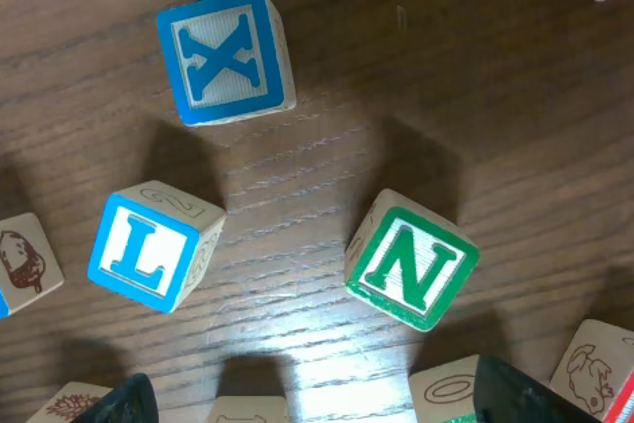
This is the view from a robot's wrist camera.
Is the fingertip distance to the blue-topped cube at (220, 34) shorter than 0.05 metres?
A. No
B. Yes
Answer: A
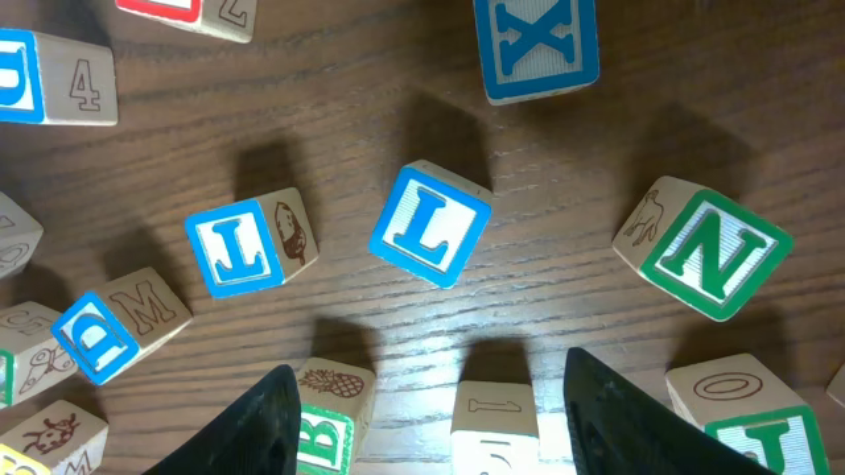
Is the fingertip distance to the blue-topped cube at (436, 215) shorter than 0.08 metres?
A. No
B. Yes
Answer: B
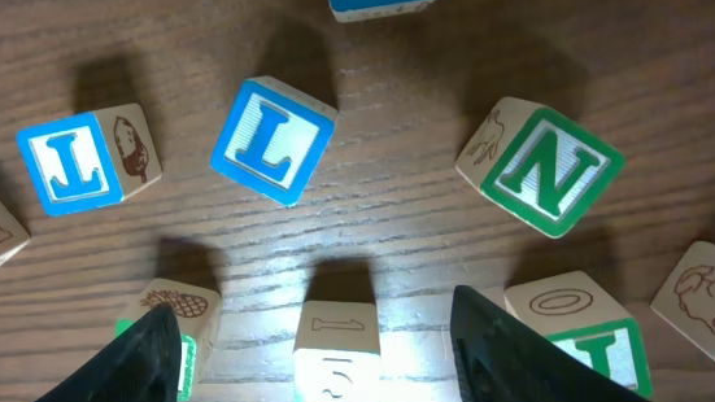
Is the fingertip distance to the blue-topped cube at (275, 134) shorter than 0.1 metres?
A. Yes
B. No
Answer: A
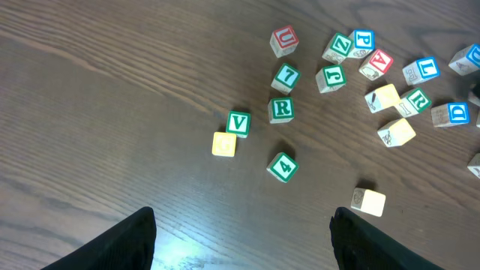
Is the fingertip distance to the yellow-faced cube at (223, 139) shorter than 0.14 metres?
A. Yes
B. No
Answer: B
